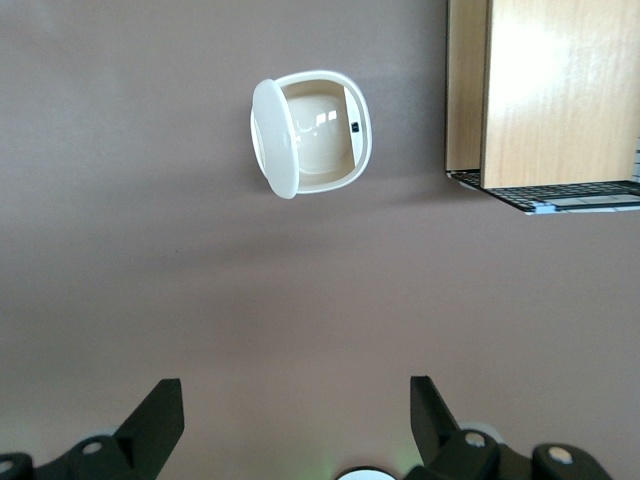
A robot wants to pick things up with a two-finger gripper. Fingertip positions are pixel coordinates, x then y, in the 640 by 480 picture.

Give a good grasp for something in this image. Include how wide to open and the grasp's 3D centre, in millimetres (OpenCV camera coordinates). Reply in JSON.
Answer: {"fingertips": [[244, 162], [305, 140]], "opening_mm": 68, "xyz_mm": [-52, -92, 399]}

